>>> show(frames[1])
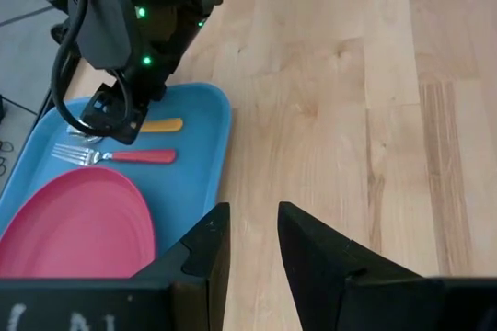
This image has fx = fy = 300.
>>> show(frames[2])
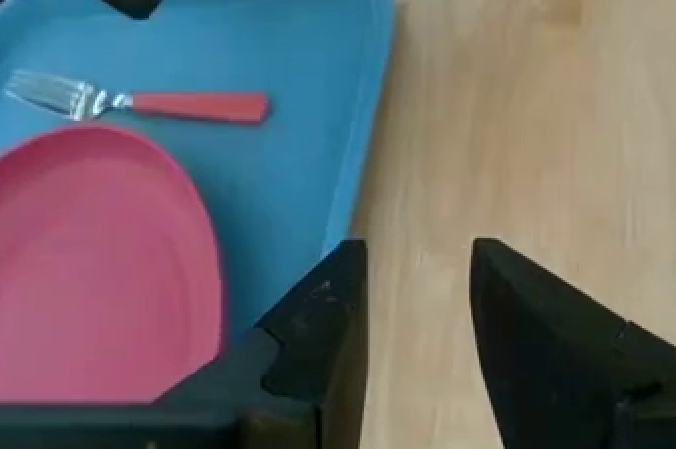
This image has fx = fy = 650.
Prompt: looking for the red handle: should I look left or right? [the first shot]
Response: left

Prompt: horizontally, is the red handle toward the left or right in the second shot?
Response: left

